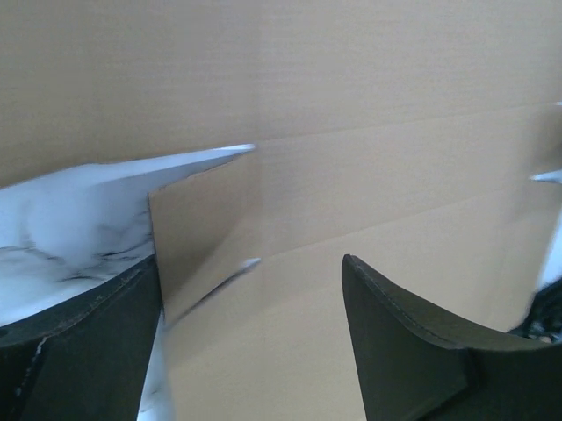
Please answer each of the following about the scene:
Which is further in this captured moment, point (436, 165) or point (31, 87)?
point (436, 165)

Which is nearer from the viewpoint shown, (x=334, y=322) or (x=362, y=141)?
(x=362, y=141)

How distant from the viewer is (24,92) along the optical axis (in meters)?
0.114

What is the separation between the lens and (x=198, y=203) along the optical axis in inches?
6.35

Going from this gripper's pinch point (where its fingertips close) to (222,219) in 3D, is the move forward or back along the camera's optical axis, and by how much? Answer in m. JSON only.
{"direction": "forward", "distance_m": 0.022}

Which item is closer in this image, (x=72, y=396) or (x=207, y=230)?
(x=72, y=396)

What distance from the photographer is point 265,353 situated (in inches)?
8.80

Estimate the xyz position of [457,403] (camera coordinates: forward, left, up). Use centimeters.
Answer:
(6.2, -2.9, -3.1)

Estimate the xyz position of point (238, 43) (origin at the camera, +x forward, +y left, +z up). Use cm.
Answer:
(14.4, 1.6, 6.3)

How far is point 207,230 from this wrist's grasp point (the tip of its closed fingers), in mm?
32

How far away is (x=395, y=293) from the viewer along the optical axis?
103 millimetres

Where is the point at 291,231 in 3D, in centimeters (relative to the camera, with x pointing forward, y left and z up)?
(19.6, -0.5, -1.1)

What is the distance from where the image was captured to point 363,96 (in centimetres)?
18.6

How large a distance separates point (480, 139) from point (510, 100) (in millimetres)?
32

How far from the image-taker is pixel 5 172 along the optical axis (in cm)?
12.0

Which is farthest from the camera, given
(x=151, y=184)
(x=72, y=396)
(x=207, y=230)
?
(x=207, y=230)

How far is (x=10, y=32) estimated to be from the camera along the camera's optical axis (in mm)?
107

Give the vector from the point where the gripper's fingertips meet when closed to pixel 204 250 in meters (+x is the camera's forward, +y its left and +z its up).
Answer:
(0.024, 0.024, 0.002)

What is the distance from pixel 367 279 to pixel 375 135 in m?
0.107

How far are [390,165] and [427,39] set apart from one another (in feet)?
0.215

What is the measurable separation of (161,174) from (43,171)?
0.040 m

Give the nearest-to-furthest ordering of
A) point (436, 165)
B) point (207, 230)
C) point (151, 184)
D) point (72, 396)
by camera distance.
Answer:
point (72, 396) → point (151, 184) → point (207, 230) → point (436, 165)

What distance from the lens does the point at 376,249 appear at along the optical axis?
0.239 m

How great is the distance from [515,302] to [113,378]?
43.2cm

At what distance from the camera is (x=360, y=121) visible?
0.627 ft

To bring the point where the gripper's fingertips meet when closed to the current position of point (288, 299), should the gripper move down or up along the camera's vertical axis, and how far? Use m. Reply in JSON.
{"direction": "down", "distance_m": 0.030}

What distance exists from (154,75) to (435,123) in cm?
16.1
